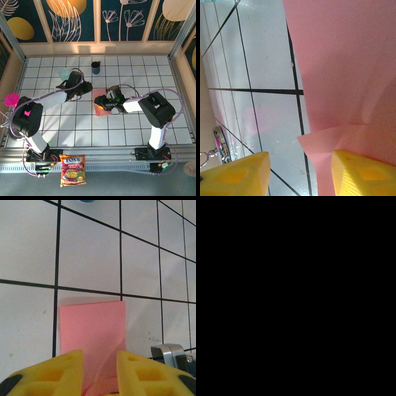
- Depth of the paper seen at 362,61 from the viewer? In cm, please.
- 7 cm.
- camera to the point at 237,174 distance pls
In cm, please.
- Its depth is about 7 cm.
- How much larger is the depth of the point at 212,19 than that of the point at 383,67? In cm, please.
- I'd say 23 cm.
- Which of the point at 349,140 and the point at 388,84 is the camera farther from?
- Probably the point at 349,140.
- Okay, the point at 211,85 versus the point at 278,94: which one's closer to the camera?
- Pretty sure it's the point at 278,94.
